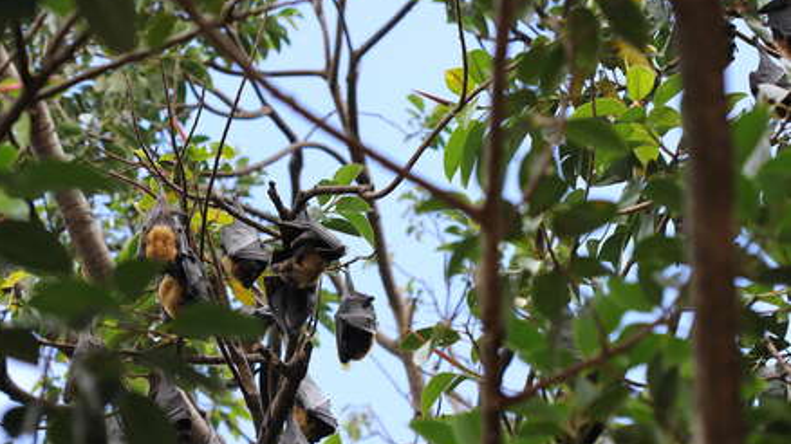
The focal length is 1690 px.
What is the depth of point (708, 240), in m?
1.95
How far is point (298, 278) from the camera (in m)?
3.42
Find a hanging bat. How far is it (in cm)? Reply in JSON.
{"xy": [183, 278], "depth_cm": 368.5}
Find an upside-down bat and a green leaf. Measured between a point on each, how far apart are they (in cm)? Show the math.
Upside-down bat: pixel (174, 257), depth ≈ 366.0 cm
Green leaf: pixel (20, 246), depth ≈ 218.1 cm
Difference in the image plane ≈ 8.5 cm
Depth difference = 366.0 − 218.1 = 147.9 cm
Distance = √(difference in the image plane² + depth difference²) = √(8.5² + 147.9²) = 148.1 cm
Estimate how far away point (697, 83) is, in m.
1.95
